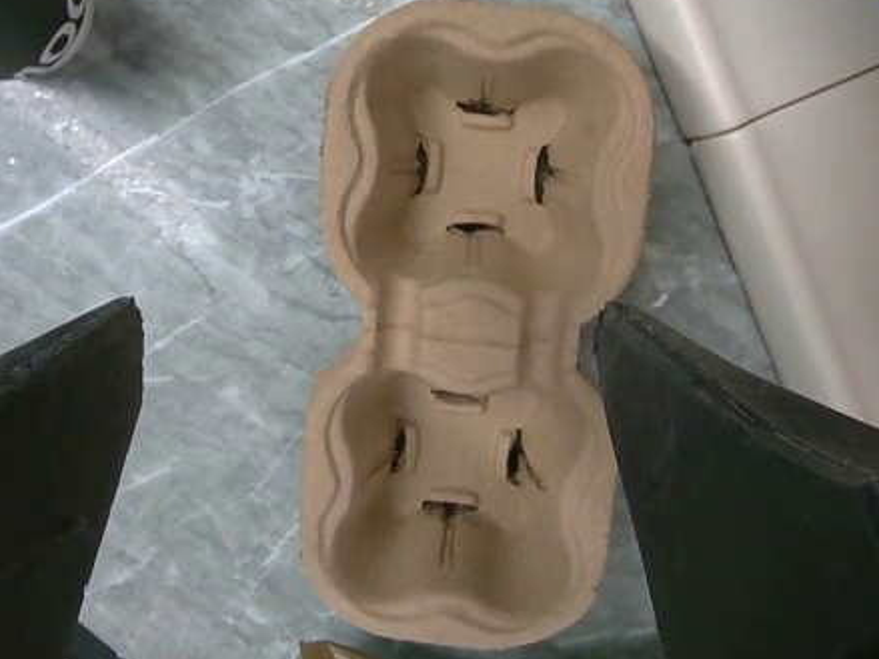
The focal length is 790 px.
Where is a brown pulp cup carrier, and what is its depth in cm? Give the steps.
Position in the image: (491, 127)
Opposite edges: (440, 642), (500, 7)
Apparent span = √((500 − 440)² + (642 − 7)²) = 638 px
Actual span ≈ 21.2 cm
Distance = focal length × actual span ÷ apparent span = 790 × 21.2 ÷ 638 = 26.3 cm
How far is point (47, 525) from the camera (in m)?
0.11
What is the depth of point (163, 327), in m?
0.34
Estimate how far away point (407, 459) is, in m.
0.30
